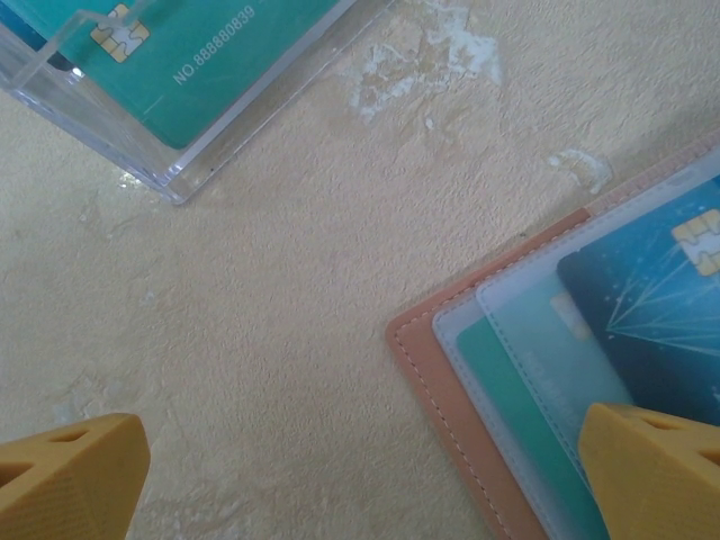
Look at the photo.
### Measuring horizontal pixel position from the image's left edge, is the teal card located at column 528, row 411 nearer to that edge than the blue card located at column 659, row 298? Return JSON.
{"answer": "yes"}

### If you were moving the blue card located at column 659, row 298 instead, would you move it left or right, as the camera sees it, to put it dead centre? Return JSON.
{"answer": "left"}

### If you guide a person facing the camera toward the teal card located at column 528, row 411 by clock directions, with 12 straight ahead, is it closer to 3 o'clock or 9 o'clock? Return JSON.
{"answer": "9 o'clock"}

